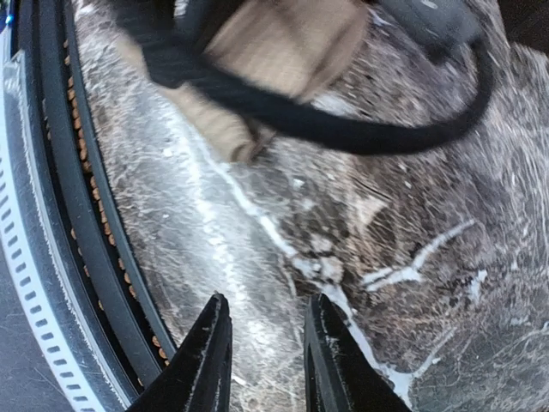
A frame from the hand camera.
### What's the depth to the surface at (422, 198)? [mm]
134 millimeters

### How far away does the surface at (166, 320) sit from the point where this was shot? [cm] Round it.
15 centimeters

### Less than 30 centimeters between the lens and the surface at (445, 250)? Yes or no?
yes

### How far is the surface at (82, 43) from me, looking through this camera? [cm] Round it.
16 centimeters

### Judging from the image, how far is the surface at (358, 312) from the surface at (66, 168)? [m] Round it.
0.19 meters

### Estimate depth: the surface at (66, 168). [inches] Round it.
6 inches

